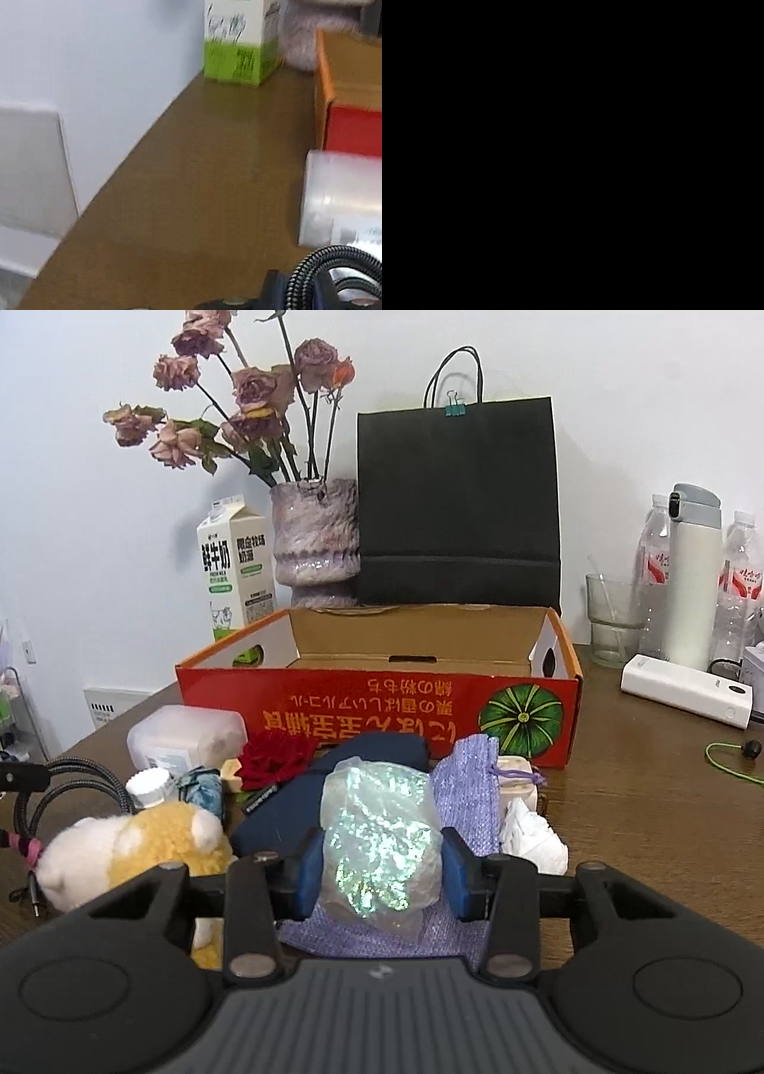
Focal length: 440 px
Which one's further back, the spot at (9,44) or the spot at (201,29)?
The spot at (9,44).
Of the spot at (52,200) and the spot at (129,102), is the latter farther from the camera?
No.
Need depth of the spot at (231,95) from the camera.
48.6 cm.
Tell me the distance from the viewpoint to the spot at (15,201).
103.3 cm.
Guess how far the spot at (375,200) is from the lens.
24.3 cm.
